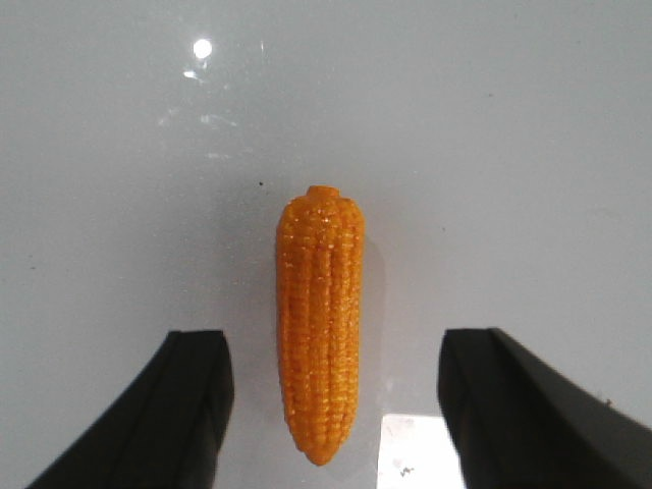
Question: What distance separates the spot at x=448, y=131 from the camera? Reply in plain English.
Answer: The camera is 11.8 inches from the spot at x=448, y=131.

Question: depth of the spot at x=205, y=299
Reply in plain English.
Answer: 11.5 inches from the camera.

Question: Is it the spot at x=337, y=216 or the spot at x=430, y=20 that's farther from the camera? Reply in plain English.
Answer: Probably the spot at x=430, y=20.

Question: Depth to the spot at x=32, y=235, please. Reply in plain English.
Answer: It's 11.8 inches away.

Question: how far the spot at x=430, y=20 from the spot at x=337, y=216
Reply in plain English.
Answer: Close to 5.7 inches.

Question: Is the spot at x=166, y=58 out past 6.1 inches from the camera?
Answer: yes

